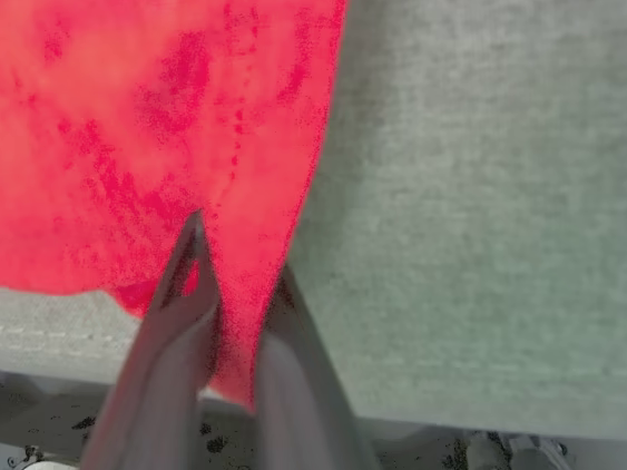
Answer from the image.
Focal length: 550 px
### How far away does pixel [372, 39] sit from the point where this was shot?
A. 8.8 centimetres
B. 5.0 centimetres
A. 8.8 centimetres

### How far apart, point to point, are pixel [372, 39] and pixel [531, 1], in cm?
2.4 centimetres

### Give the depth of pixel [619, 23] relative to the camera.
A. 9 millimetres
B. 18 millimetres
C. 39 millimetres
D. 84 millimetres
D. 84 millimetres

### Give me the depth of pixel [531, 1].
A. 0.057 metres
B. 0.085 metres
B. 0.085 metres

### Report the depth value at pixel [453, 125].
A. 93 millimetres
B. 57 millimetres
A. 93 millimetres

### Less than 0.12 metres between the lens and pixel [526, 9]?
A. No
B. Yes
B. Yes

